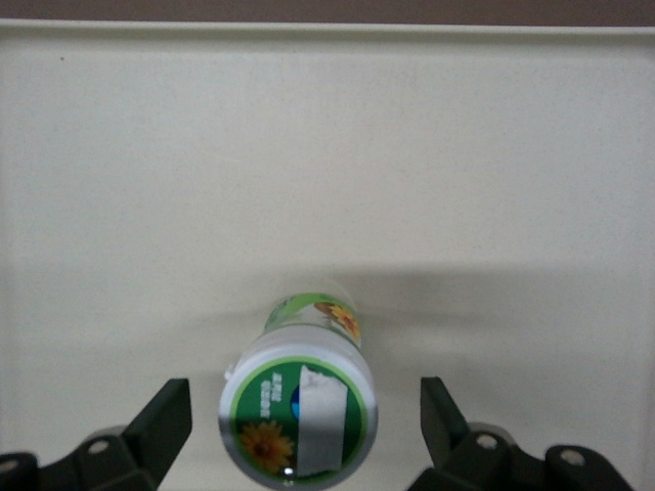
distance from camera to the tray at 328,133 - 20.4 cm
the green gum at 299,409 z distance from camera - 13.1 cm
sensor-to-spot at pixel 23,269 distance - 21.1 cm
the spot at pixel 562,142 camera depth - 20.3 cm
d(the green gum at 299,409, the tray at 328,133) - 13.5 cm
